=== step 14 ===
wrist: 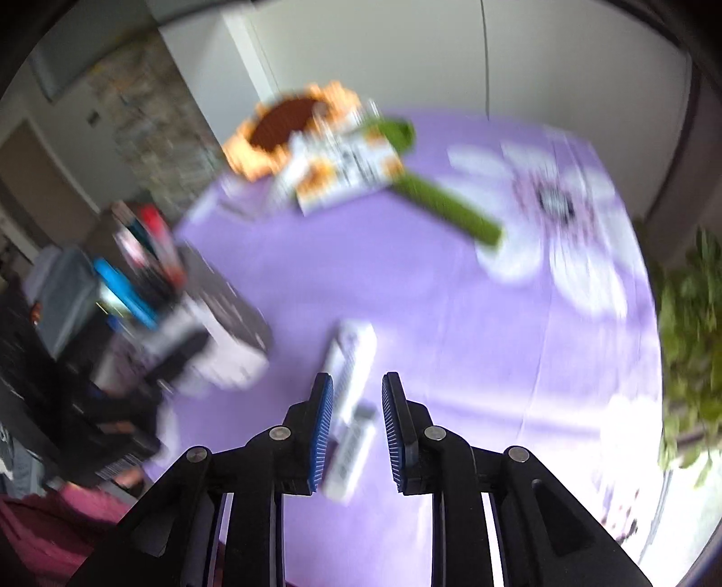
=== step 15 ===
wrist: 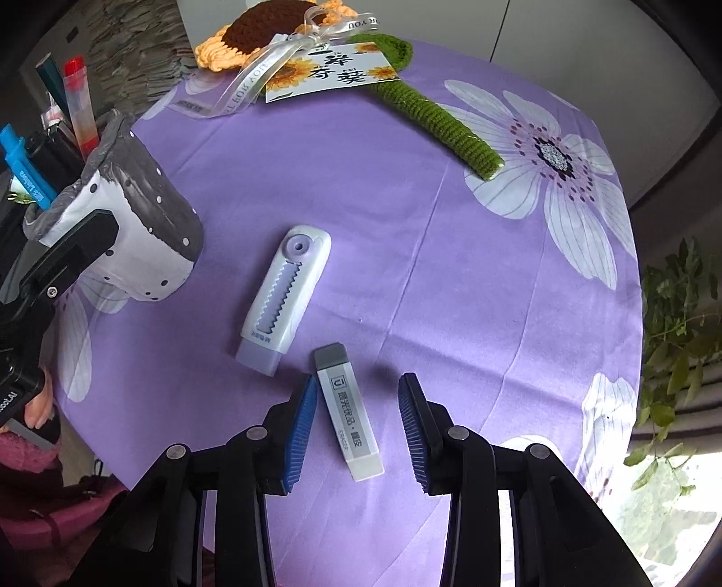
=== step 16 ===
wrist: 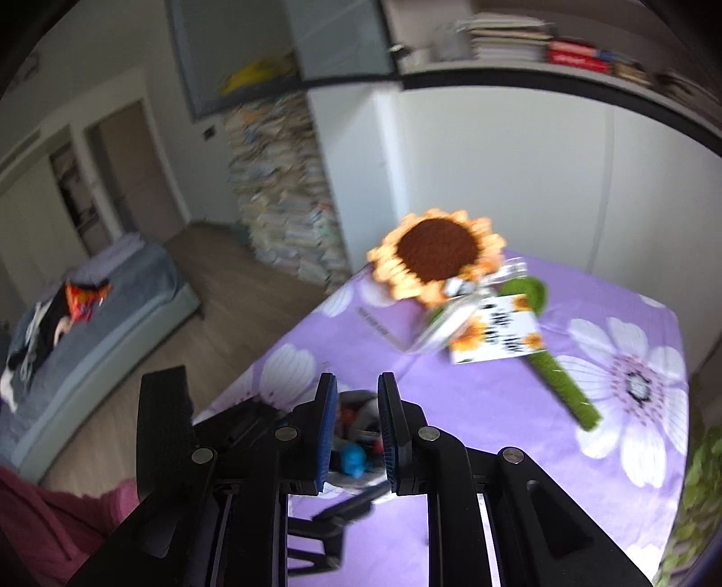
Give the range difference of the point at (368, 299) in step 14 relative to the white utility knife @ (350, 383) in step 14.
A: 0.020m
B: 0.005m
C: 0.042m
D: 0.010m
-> C
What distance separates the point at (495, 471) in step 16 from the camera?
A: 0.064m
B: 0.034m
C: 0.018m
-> A
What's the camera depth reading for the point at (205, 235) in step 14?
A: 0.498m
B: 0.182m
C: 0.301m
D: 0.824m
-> C
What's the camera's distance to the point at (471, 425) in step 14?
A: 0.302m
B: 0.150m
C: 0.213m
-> B
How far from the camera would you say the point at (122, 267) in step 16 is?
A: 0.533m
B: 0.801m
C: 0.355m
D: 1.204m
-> D
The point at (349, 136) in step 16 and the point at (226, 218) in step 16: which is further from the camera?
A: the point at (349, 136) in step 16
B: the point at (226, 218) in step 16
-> B
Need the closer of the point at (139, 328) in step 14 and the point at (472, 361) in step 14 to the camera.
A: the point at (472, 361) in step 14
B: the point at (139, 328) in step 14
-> B
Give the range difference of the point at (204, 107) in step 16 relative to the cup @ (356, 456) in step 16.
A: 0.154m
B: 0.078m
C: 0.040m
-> A
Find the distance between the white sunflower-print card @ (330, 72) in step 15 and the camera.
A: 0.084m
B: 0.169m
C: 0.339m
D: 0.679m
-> B
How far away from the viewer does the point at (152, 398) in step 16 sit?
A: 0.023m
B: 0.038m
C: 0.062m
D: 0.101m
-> D
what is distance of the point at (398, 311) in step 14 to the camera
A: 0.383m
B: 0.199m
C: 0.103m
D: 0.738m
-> B
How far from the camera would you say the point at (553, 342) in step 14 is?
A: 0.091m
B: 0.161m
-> B
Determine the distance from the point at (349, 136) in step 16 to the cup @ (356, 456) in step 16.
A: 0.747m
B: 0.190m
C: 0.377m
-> A
